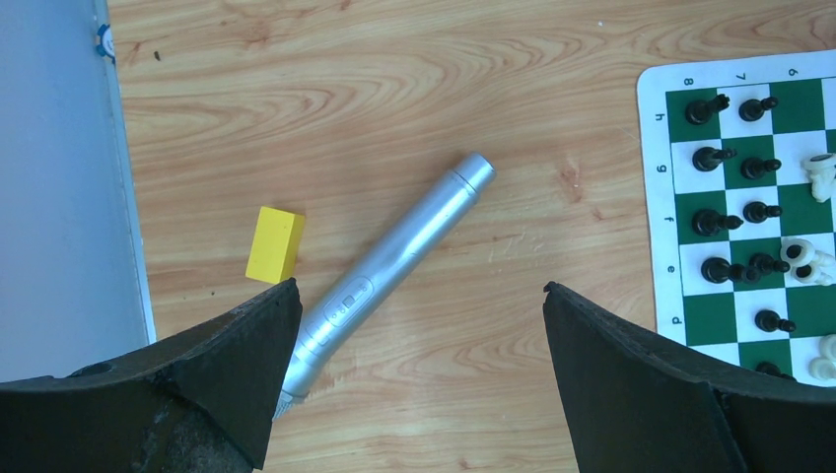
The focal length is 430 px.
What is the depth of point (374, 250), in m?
0.286
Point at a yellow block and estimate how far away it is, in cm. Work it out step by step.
Position in the image: (271, 263)
Opposite edges: (267, 282), (283, 211)
Apparent size = sqrt((283 - 267)^2 + (282 - 211)^2) = 73 px
Physical size ≈ 5.0 cm
Depth = focal length * physical size / apparent size = 430 * 5.0 / 73 = 29.5 cm
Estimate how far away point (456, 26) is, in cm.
31.0
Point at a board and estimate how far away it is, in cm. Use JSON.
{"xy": [706, 310], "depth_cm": 30.6}
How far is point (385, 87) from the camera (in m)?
0.312
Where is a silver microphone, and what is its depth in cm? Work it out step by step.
Position in the image: (367, 285)
Opposite edges: (354, 266), (388, 296)
Apparent size = sqrt((388 - 354)^2 + (296 - 266)^2) = 45 px
Physical size ≈ 3.0 cm
Depth = focal length * physical size / apparent size = 430 * 3.0 / 45 = 28.7 cm
